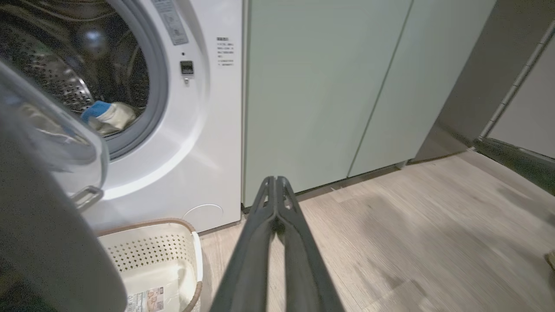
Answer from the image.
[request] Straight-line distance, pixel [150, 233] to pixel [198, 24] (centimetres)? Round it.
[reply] 44 centimetres
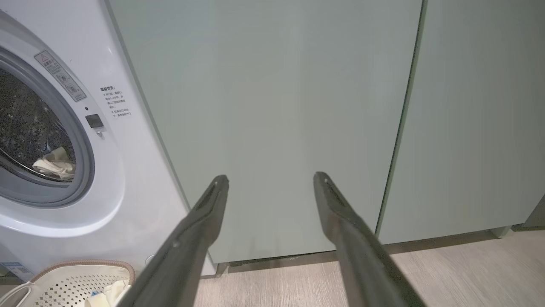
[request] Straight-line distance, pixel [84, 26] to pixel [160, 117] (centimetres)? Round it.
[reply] 15 centimetres
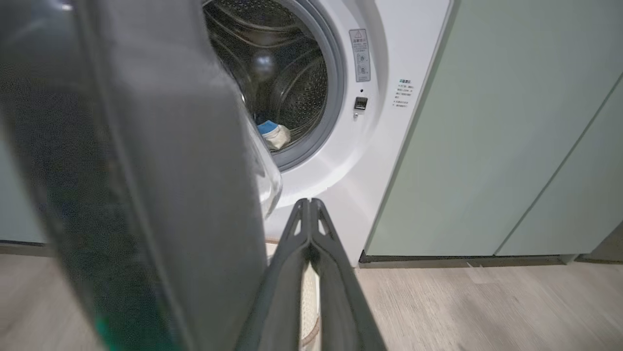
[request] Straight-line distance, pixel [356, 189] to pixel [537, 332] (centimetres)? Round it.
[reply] 65 centimetres
